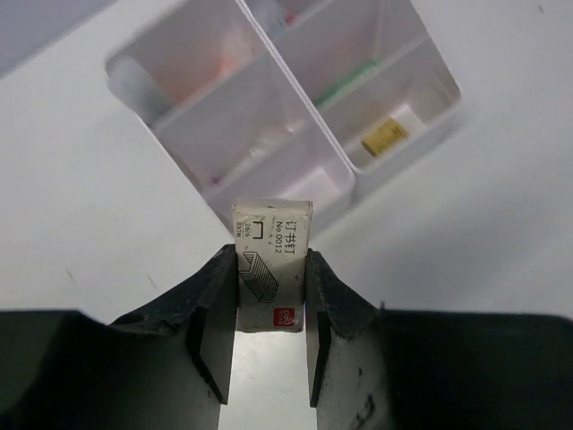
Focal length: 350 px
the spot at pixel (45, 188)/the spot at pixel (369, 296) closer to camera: The spot at pixel (369, 296).
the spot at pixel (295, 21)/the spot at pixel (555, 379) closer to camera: The spot at pixel (555, 379).
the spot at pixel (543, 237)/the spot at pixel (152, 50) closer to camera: The spot at pixel (152, 50).
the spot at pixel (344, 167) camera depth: 24.5 cm.
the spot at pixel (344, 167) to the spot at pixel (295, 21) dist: 10.1 cm.
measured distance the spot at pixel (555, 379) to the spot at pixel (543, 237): 30.7 cm.
